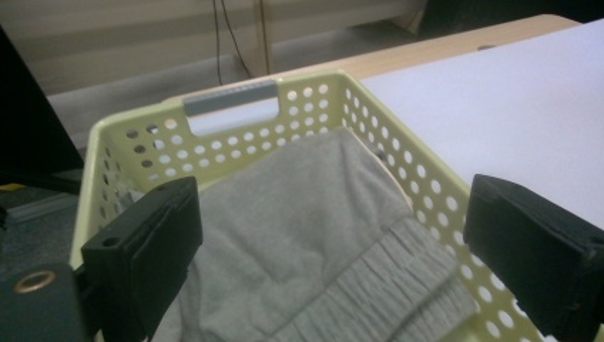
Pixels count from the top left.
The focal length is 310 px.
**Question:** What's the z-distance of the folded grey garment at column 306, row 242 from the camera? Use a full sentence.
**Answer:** In this image, the depth of the folded grey garment at column 306, row 242 is roughly 21.1 centimeters.

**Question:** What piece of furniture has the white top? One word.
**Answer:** Table

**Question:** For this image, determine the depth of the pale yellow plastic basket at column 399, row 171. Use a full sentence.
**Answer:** The pale yellow plastic basket at column 399, row 171 sits 22.8 centimeters from the camera.

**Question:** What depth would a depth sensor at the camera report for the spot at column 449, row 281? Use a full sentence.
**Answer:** The camera is separated from the spot at column 449, row 281 by 17.9 centimeters.

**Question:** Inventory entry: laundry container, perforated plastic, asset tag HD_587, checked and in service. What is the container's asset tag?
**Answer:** HD_587

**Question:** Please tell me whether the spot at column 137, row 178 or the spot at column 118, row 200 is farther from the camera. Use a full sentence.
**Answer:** Of the spot at column 137, row 178 and the spot at column 118, row 200, the camera is farther from the spot at column 137, row 178.

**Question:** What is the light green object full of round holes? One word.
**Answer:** Basket

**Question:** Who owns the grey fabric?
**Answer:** Can't tell from the photo

